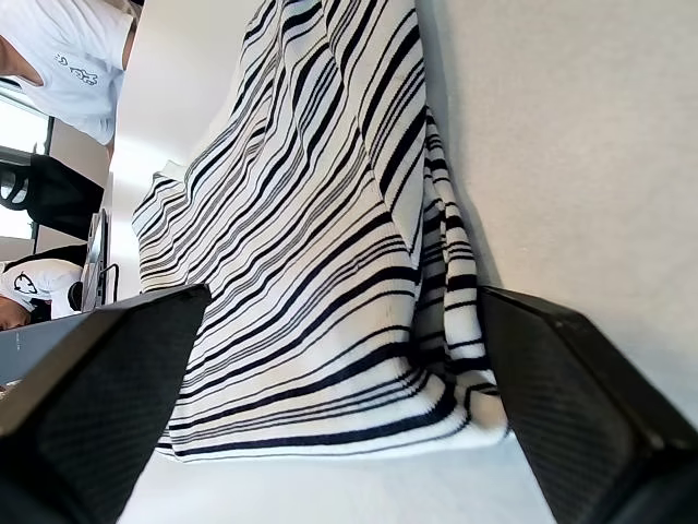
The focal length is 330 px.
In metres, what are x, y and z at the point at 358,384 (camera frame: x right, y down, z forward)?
(0.002, 0.035, 0.111)

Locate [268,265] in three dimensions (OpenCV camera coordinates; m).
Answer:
(-0.045, -0.008, 0.179)

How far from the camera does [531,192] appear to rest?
0.10m

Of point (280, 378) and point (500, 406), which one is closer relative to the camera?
point (500, 406)

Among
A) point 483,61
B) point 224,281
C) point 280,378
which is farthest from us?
point 224,281

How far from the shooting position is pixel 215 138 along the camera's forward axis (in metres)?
0.26

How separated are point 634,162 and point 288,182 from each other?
144 mm

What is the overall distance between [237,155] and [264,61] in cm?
6.1

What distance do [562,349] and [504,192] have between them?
56 mm

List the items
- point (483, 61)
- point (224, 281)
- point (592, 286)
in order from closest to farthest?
point (592, 286)
point (483, 61)
point (224, 281)

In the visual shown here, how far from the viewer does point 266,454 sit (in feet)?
0.53

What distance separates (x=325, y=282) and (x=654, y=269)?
103 millimetres

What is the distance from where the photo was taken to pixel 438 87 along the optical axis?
120 millimetres

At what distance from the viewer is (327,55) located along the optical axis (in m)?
0.16

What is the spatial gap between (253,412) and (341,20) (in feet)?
0.63

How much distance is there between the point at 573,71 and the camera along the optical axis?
91 millimetres

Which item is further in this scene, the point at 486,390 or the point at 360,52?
the point at 360,52

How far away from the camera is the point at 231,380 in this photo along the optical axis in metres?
0.19

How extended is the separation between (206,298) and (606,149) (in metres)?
0.11

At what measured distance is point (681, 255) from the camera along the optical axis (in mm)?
72

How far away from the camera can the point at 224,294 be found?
0.21 meters

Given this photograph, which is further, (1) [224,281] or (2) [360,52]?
(1) [224,281]

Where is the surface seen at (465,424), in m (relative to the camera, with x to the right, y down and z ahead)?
(0.030, 0.038, 0.088)
